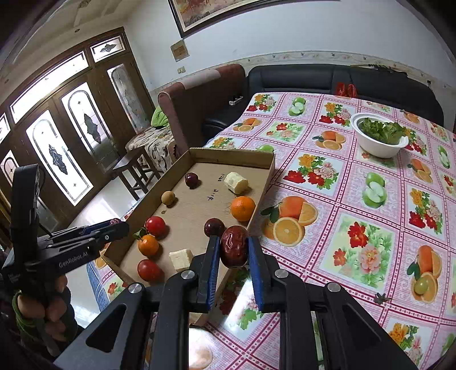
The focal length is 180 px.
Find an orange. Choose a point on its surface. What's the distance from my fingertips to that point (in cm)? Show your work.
Where the fingertips would meet: at (234, 244), depth: about 12.9 cm
Orange: at (242, 206), depth: about 24.4 cm
Ahead = object depth - fingertip depth = 24.4 - 12.9 = 11.5 cm
Right of the fingertips: about 1.3 cm
Down from the fingertips: about -2.2 cm
Total distance = sqrt(ahead^2 + right^2 + down^2) = sqrt(11.5^2 + 1.3^2 + (-2.2)^2) = 11.8 cm
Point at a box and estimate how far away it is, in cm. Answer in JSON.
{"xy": [195, 206], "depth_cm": 30.7}
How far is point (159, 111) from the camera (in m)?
2.205
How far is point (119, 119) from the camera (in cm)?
235.8
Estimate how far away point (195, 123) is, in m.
1.369
